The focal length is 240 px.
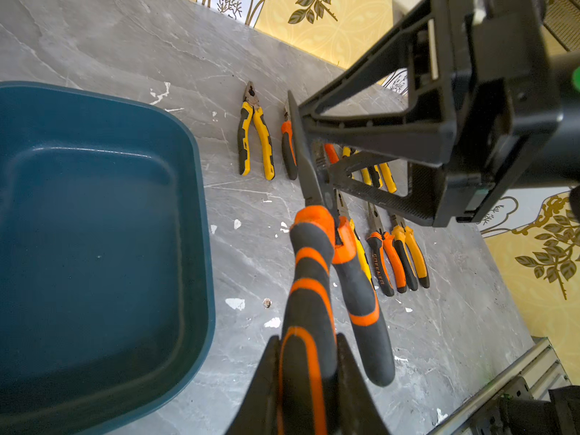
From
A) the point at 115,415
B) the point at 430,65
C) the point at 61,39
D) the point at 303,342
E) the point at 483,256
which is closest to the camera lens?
the point at 303,342

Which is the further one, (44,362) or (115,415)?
(44,362)

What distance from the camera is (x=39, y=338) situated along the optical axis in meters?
0.196

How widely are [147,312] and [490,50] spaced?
291 millimetres

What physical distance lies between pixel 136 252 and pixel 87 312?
57 mm

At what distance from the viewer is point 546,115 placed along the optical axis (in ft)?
0.254

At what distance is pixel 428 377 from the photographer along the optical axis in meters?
0.352

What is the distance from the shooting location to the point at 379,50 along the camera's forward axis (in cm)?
12.4

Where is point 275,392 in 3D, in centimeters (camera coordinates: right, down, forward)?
(-0.4, 4.2, 6.5)

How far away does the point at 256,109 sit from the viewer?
387 millimetres

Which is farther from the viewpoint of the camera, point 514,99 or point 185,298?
point 185,298

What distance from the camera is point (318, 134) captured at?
0.439ft

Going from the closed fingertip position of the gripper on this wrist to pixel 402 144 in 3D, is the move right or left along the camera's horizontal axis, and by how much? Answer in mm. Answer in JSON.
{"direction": "right", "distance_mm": 47}

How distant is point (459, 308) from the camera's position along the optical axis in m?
0.448

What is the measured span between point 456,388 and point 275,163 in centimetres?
42.9

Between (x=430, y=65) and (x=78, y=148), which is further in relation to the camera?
(x=78, y=148)

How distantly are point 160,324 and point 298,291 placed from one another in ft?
0.669

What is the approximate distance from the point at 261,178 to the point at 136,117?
0.160 metres

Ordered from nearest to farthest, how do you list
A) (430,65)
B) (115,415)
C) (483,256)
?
(430,65) → (115,415) → (483,256)

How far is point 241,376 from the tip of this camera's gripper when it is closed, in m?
0.189

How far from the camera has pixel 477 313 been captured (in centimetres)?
47.1

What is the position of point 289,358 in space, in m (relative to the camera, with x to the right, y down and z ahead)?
(0.000, 0.037, 0.070)

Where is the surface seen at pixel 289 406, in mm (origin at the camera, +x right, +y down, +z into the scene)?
(0, 46, 64)

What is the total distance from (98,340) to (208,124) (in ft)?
0.867

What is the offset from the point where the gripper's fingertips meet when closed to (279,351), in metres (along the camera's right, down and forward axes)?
(-0.008, -0.010, -0.021)

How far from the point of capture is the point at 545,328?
0.562 m

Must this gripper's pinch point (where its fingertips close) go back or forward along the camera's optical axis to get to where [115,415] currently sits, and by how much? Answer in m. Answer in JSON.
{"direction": "forward", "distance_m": 0.062}
